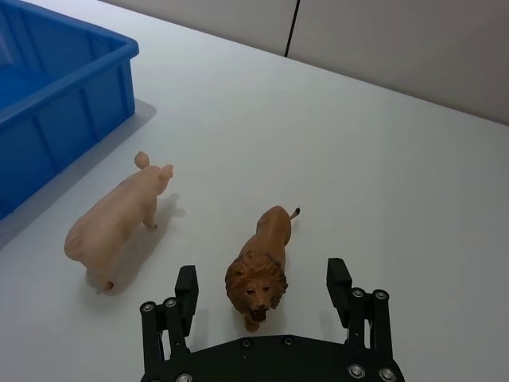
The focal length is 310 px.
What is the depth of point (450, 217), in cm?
28.9
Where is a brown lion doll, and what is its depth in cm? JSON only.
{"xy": [255, 278], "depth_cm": 15.8}
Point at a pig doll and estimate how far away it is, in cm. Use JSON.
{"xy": [96, 238], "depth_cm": 17.1}
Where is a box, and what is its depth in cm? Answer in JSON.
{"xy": [66, 83], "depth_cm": 22.3}
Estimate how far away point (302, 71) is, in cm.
44.8
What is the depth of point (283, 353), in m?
0.106
